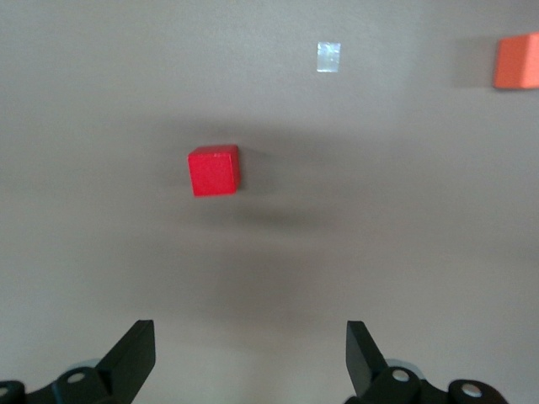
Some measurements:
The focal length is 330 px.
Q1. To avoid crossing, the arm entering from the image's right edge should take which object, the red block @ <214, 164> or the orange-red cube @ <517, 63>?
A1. The orange-red cube

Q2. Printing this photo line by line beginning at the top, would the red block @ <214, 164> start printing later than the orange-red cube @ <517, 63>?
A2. Yes

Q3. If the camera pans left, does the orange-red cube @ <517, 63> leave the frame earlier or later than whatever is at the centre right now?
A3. Earlier

